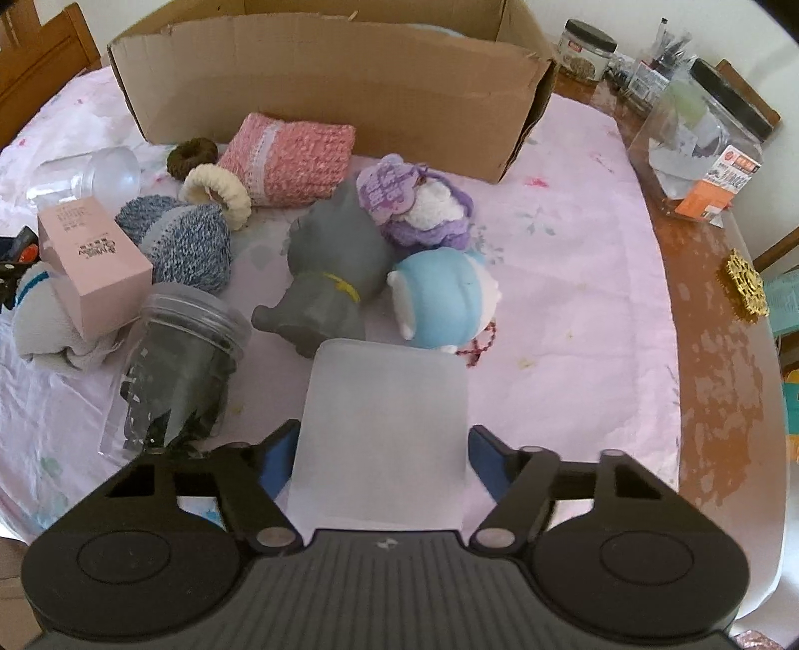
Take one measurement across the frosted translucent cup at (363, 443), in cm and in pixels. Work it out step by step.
Physical span: about 5.6 cm
Edges: (299, 436), (467, 455)
Apparent span = sqrt((467 - 299)^2 + (455 - 436)^2) = 169 px
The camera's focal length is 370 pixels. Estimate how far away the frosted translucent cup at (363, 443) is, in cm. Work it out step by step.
Distance = focal length * physical span / apparent span = 370 * 5.6 / 169 = 12.3 cm
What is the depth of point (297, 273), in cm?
15.8
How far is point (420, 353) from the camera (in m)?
0.13
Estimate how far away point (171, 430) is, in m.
0.13
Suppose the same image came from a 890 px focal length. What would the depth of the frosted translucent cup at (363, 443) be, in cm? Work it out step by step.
Distance = focal length * physical span / apparent span = 890 * 5.6 / 169 = 29.5 cm
